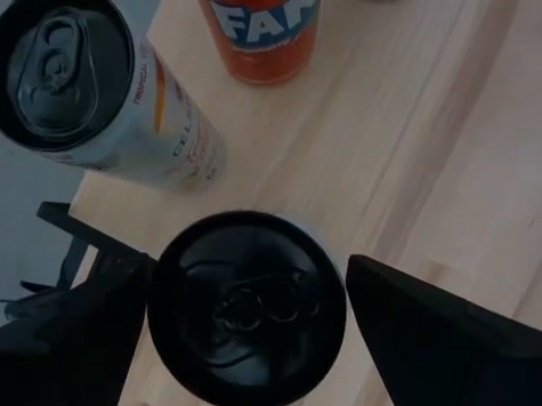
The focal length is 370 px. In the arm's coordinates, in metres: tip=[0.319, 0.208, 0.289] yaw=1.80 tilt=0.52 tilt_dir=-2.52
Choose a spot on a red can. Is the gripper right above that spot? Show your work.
Red can: pixel (263, 29)
Where the gripper would land: (252, 273)
Offset right in the picture ≈ 0.000 m
Offset up in the picture ≈ 0.113 m
Picture right, in the arm's axes = (cos(yaw), sin(yaw)) = (cos(1.80), sin(1.80)) = (-0.227, 0.974)
Picture up, in the arm's axes = (-sin(yaw), cos(yaw)) = (-0.974, -0.227)
Move = offset right × picture right + offset up × picture up = 0.000 × (-0.227, 0.974) + 0.113 × (-0.974, -0.227) = (-0.110, -0.026) m
Target = tip + move = (0.319, 0.208) + (-0.110, -0.026) = (0.209, 0.182) m
Length of the move = √((-0.110)² + (-0.026)²) = 0.113 m
Lined up (within 0.02 m)? 0.113 ≥ 0.02, so no
